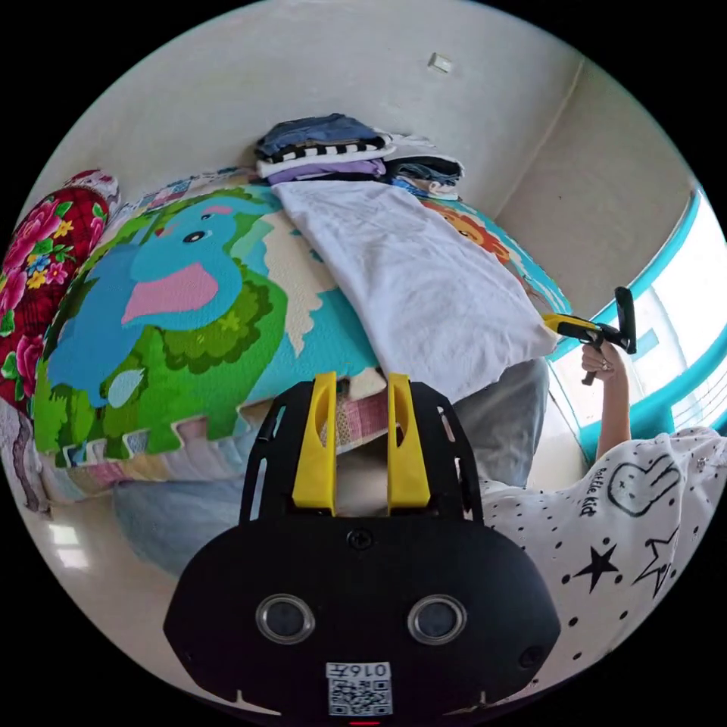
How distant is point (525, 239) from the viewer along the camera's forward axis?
112.6 centimetres

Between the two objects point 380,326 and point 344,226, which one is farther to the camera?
point 344,226

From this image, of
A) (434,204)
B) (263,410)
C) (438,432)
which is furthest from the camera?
(434,204)

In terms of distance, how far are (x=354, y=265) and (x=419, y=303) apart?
0.111 metres

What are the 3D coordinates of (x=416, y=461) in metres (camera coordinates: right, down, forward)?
(0.018, 0.033, 0.072)

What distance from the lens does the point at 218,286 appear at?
235 millimetres

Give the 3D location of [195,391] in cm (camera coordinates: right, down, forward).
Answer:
(-17.7, 2.2, 17.5)

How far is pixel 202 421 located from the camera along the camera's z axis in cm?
17.5

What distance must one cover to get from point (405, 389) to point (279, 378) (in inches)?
5.82

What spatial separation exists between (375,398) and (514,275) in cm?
52.0

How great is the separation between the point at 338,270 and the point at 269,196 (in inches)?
15.53

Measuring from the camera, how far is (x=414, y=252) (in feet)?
1.111

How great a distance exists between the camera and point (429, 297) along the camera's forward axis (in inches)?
11.62

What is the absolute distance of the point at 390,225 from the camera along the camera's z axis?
0.376 metres

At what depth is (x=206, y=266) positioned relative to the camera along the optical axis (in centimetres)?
24.7

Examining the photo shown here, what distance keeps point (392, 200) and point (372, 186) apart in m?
0.097

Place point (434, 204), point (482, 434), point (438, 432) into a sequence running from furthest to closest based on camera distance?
point (434, 204), point (482, 434), point (438, 432)

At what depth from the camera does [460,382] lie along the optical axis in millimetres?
277

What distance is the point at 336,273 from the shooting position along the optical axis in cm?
27.5

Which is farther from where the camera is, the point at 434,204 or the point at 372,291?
the point at 434,204

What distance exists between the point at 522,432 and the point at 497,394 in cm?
9.8

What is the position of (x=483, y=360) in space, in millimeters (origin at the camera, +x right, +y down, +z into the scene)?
(173, -13, 289)
